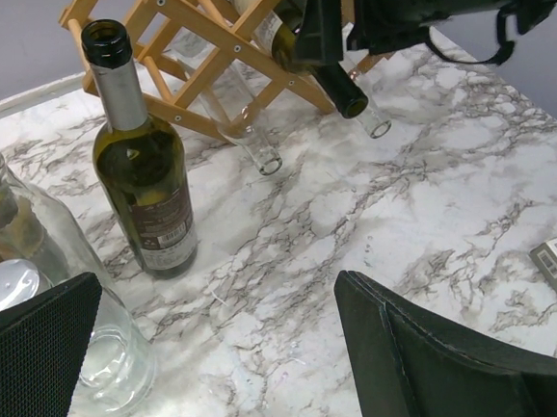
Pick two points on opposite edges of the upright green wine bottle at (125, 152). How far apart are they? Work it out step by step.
Real span ≈ 7.0 cm
Edges: (93, 167), (175, 129)
Span in the image = √((175 − 93)² + (167 − 129)²) = 90 px
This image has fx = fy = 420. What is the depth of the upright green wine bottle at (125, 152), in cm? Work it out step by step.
Depth = focal length × real span / span in the image = 420 × 7.0 / 90 = 32.7 cm
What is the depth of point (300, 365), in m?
0.433
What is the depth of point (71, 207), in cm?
52.6
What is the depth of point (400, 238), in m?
0.509
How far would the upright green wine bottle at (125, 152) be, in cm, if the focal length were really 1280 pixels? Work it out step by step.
Depth = focal length × real span / span in the image = 1280 × 7.0 / 90 = 99.6 cm
